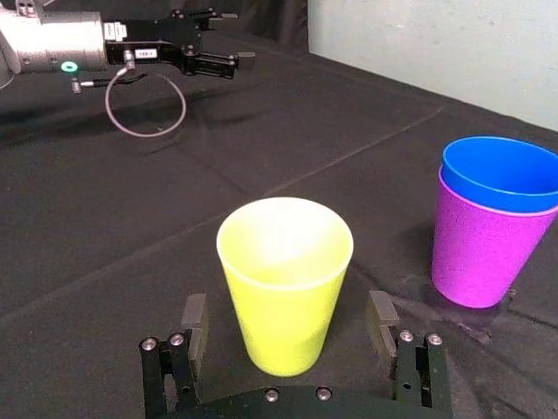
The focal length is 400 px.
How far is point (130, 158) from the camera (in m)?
0.415
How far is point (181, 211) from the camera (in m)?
0.338
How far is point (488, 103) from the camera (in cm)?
74.6
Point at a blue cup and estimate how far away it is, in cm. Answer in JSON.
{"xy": [500, 173], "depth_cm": 24.4}
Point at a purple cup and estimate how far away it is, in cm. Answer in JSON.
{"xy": [484, 244], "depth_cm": 21.1}
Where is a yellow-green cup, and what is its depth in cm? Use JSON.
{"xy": [284, 248], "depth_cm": 22.1}
